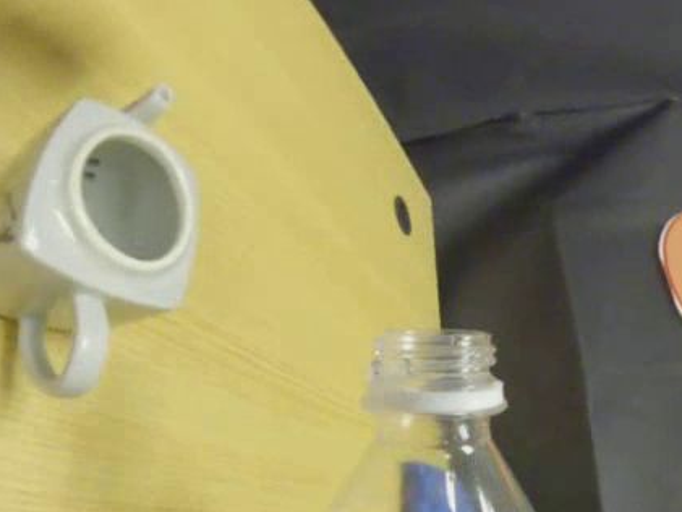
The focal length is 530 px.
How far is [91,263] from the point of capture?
5.20 inches

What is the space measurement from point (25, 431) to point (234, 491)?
13.5 cm

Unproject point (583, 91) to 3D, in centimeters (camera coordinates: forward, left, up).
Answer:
(90.8, -44.6, 40.0)

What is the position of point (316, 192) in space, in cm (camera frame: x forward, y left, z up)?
(51.2, 2.5, 7.3)

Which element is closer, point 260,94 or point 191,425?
point 191,425

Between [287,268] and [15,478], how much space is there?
0.284m

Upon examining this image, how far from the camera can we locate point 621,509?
0.439 m

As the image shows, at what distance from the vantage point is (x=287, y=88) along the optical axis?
52.9 cm

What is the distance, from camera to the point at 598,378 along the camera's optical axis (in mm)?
564

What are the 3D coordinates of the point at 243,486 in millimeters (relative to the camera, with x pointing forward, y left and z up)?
(267, 61, -145)

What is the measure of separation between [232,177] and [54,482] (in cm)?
26.9

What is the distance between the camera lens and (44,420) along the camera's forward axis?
179 mm

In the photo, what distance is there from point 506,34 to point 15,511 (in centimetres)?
99.5

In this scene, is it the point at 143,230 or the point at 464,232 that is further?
the point at 464,232

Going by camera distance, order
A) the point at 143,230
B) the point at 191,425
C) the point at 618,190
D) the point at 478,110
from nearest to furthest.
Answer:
1. the point at 143,230
2. the point at 191,425
3. the point at 618,190
4. the point at 478,110

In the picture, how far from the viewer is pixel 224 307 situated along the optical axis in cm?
32.3

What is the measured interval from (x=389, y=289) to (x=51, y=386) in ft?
1.644

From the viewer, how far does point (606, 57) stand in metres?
0.847

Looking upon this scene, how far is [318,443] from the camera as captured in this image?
0.356 metres

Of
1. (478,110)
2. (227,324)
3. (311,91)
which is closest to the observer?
(227,324)

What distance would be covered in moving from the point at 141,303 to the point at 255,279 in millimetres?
216

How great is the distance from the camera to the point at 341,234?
1.754 feet

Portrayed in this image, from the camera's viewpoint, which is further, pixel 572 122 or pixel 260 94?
pixel 572 122
